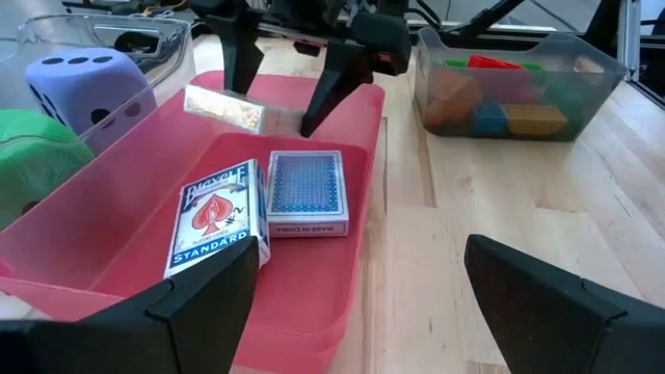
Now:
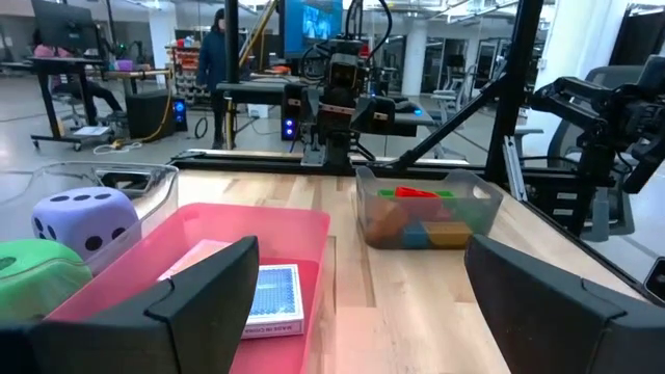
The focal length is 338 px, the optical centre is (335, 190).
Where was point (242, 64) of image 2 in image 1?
out of view
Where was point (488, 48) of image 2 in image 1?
out of view
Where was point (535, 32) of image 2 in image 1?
out of view
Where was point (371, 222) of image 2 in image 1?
[433, 102]
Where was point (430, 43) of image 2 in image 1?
out of view
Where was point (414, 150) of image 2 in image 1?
[491, 9]
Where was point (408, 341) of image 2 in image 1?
hidden
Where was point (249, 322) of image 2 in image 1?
[283, 219]
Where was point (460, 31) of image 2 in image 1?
out of view
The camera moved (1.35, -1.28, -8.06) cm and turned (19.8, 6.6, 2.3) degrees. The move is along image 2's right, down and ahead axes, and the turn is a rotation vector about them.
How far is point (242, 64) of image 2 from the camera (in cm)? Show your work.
Same point in image 1: out of view, so can't triangulate
Depth by eye ≈ 130.0 cm
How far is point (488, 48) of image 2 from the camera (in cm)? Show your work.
Same point in image 1: out of view, so can't triangulate
Depth by eye ≈ 389.5 cm
